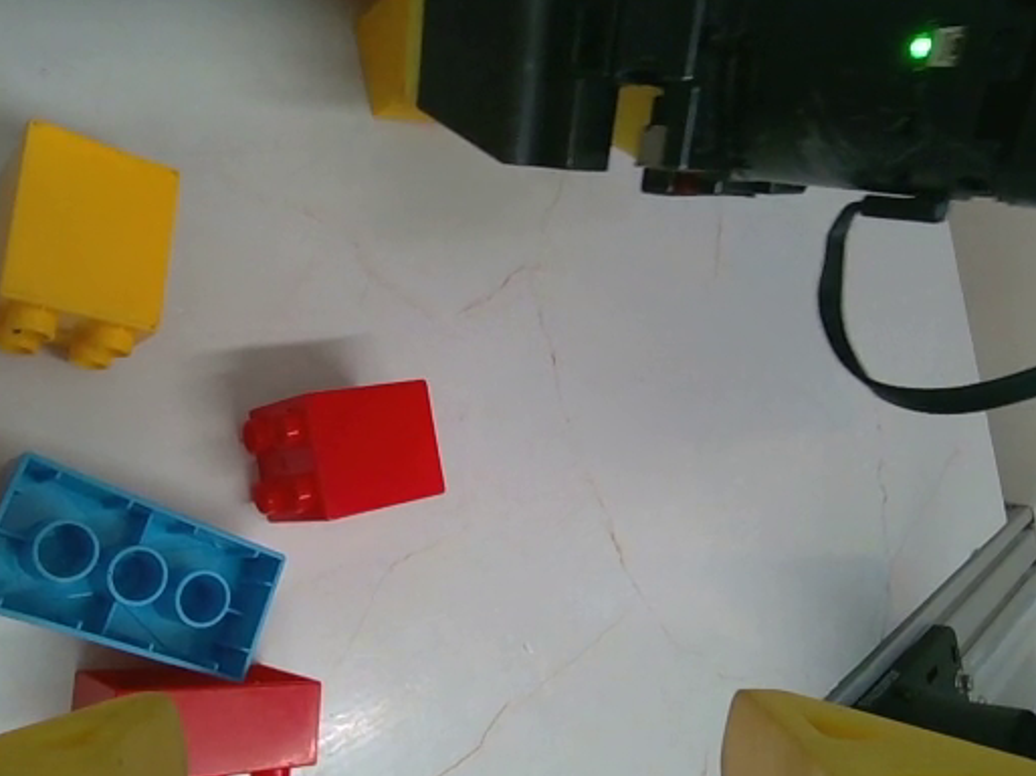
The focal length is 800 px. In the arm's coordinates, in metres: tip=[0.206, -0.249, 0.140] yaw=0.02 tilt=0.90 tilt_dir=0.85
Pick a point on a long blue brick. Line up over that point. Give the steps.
Long blue brick: at (118, 591)
Spot straight below the gripper: (141, 660)
Offset right in the image ≈ -0.006 m
Offset up in the image ≈ 0.016 m
Image right, in the arm's axes = (cos(yaw), sin(yaw)) = (cos(0.02), sin(0.02)) = (1.000, 0.020)
Image up, in the arm's axes = (-sin(yaw), cos(yaw)) = (-0.020, 1.000)
Move = offset right × image right + offset up × image up = -0.006 × (1.000, 0.020) + 0.016 × (-0.020, 1.000) = (-0.006, 0.016) m
New position = tip + move = (0.206, -0.249) + (-0.006, 0.016) = (0.200, -0.233) m
Distance to move = √((-0.006)² + 0.016²) = 0.017 m
Lined up before moving (within 0.02 m)? 0.017 < 0.02, so yes
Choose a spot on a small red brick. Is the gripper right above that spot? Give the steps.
Small red brick: at (348, 445)
Spot straight below the gripper: (141, 660)
Offset right in the image ≈ 0.044 m
Offset up in the image ≈ 0.050 m
Image right, in the arm's axes = (cos(yaw), sin(yaw)) = (cos(0.02), sin(0.02)) = (1.000, 0.020)
Image up, in the arm's axes = (-sin(yaw), cos(yaw)) = (-0.020, 1.000)
Move = offset right × image right + offset up × image up = 0.044 × (1.000, 0.020) + 0.050 × (-0.020, 1.000) = (0.043, 0.051) m
New position = tip + move = (0.206, -0.249) + (0.043, 0.051) = (0.249, -0.198) m
Distance to move = √(0.043² + 0.051²) = 0.067 m
Lined up (within 0.02 m)? 0.067 ≥ 0.02, so no
